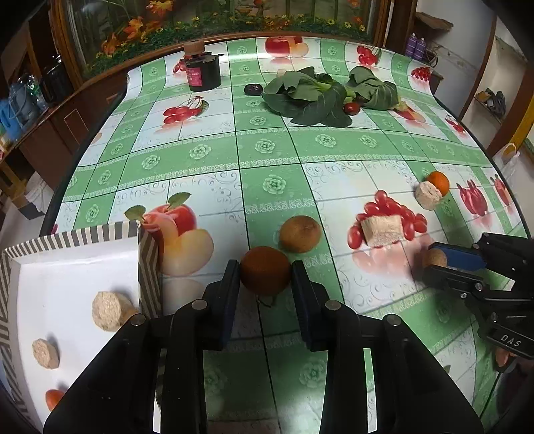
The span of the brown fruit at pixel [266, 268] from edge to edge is 28 millimetres.
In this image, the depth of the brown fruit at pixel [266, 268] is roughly 110 millimetres.
